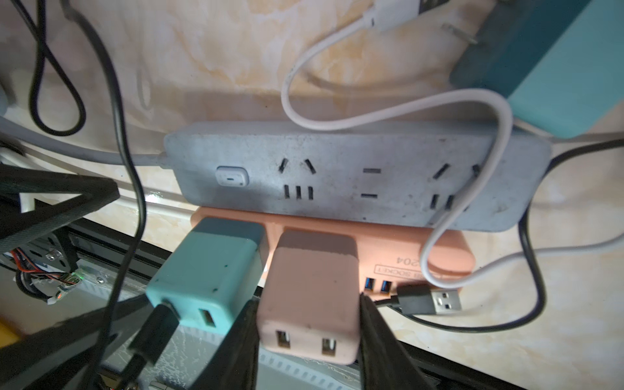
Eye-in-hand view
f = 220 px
How wide is the teal charger where the fingers would close on it?
0.044 m
How far from the camera would you say the teal charger is?
0.102 m
the depth at the grey strip?
0.101 m
Tell me how far it is between the grey strip at (337, 152) and the teal charger at (209, 266).
0.078 m
